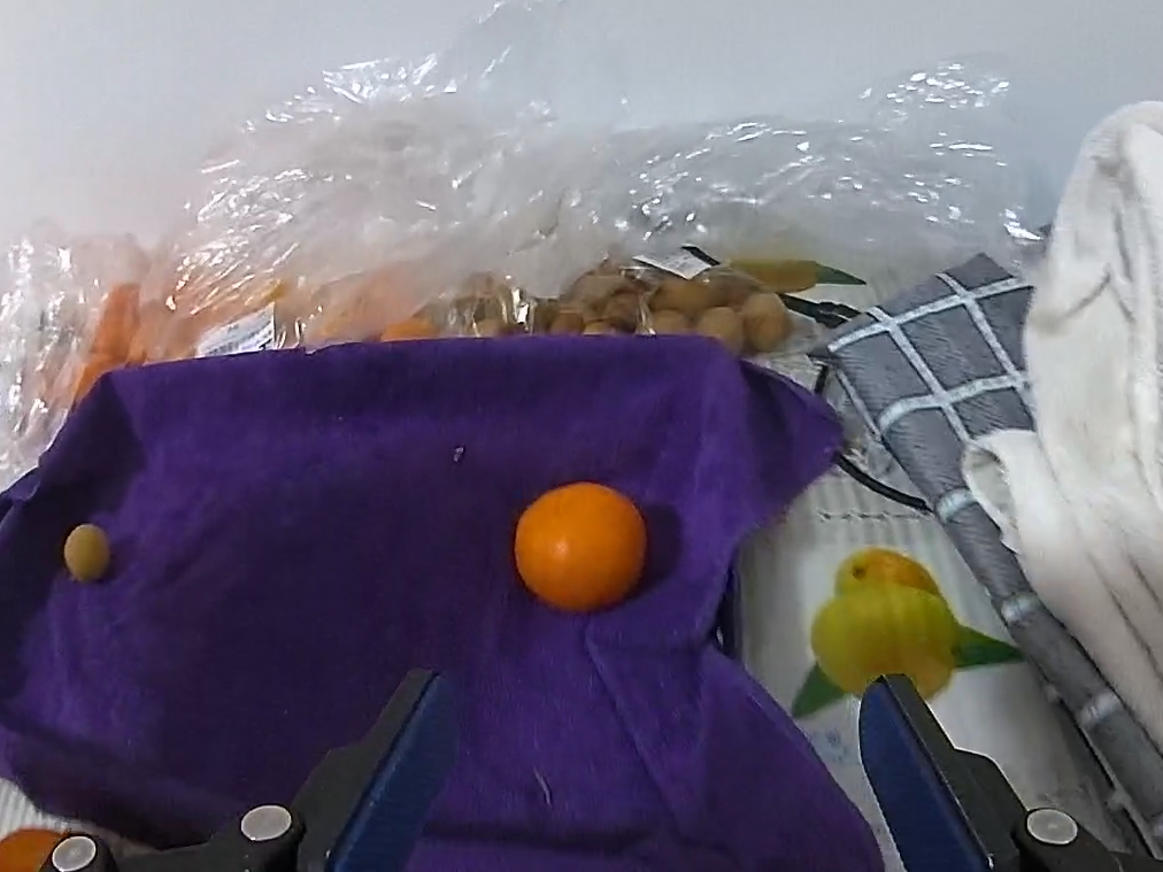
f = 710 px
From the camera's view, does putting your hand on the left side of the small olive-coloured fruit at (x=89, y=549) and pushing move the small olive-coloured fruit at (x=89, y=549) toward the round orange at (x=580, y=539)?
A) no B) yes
B
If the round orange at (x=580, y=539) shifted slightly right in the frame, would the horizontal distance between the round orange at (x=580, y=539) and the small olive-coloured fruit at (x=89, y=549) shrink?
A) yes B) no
B
